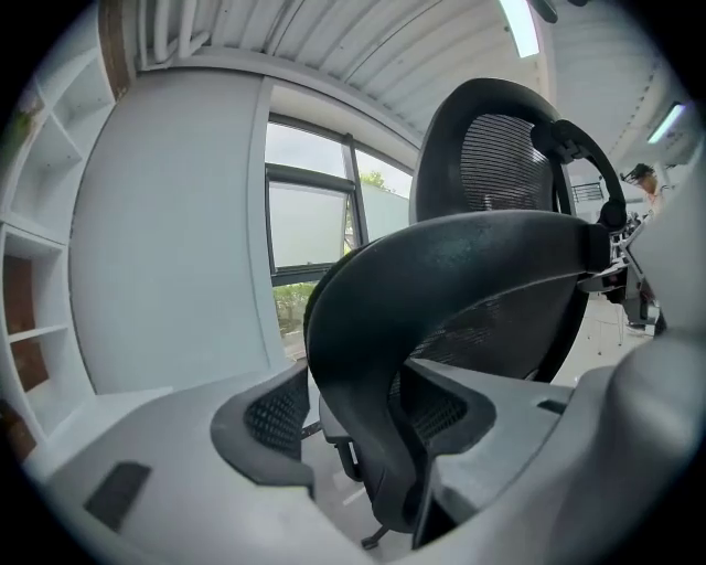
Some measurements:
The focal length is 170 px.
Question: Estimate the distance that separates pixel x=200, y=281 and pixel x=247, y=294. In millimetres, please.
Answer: roughly 241 mm

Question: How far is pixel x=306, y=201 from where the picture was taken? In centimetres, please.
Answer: That's 137.2 cm.

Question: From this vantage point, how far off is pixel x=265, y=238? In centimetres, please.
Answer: Roughly 82.2 cm from the viewpoint.

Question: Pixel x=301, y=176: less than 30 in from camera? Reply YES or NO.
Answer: NO

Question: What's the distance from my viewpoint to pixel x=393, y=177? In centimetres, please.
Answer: About 210.4 cm from the camera.

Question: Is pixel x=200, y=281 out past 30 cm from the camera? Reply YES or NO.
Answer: YES

